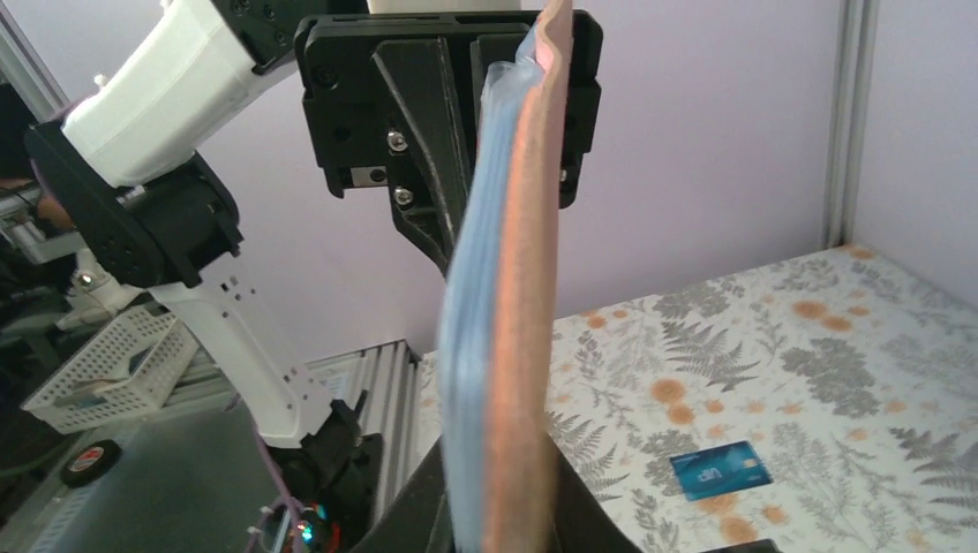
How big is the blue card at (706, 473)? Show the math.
Real span ≈ 8.5 cm
Opposite edges: (678, 480), (760, 461)
Apparent span = √((760 - 678)² + (480 - 461)²) = 84 px
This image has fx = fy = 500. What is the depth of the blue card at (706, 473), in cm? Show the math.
Depth = focal length · real span / apparent span = 500 · 8.5 / 84 = 50.6 cm
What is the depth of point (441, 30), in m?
0.145
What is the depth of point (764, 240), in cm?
79.3
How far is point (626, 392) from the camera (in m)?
0.626
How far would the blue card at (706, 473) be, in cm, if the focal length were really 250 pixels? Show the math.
Depth = focal length · real span / apparent span = 250 · 8.5 / 84 = 25.3 cm
